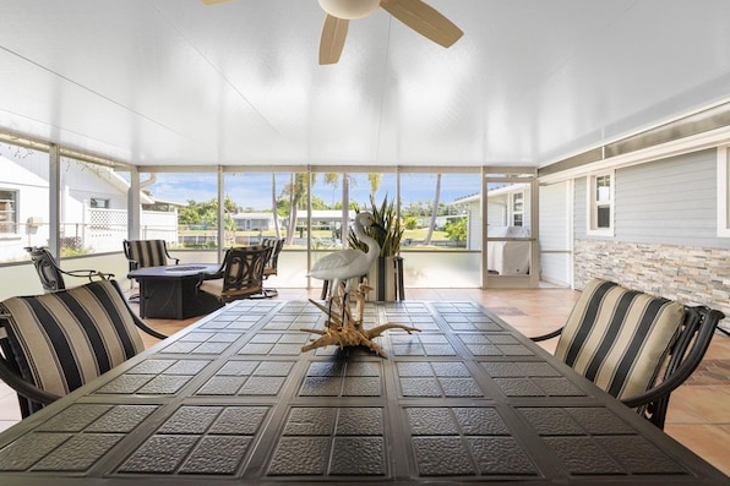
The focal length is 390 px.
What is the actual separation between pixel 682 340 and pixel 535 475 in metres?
0.96

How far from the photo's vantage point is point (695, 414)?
2.51m

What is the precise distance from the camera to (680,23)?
246cm

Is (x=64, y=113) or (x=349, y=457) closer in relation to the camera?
(x=349, y=457)

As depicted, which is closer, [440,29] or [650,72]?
[440,29]

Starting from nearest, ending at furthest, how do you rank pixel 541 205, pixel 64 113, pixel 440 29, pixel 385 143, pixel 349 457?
pixel 349 457, pixel 440 29, pixel 64 113, pixel 385 143, pixel 541 205

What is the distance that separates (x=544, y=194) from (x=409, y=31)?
24.1ft

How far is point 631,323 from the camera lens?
1453 millimetres

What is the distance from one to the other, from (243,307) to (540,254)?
26.1ft

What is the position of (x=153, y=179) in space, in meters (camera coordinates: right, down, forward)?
(-4.39, -1.32, 8.14)

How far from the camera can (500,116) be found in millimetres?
4531

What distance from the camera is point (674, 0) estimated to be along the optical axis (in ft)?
7.25

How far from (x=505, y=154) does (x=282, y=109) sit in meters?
4.17

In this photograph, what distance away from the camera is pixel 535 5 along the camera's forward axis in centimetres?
227

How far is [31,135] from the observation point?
561 centimetres

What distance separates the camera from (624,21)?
2437 mm

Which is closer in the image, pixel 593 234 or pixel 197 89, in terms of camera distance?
pixel 197 89

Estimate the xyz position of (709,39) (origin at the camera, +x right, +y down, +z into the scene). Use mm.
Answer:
(2387, -1407, 2666)

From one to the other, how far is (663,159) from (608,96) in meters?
2.38

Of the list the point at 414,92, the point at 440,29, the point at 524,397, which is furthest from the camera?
the point at 414,92

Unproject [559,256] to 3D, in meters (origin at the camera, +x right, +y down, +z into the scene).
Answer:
(4.14, 0.29, 8.22)

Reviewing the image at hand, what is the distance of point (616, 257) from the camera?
20.8 feet

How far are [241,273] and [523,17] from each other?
404 centimetres
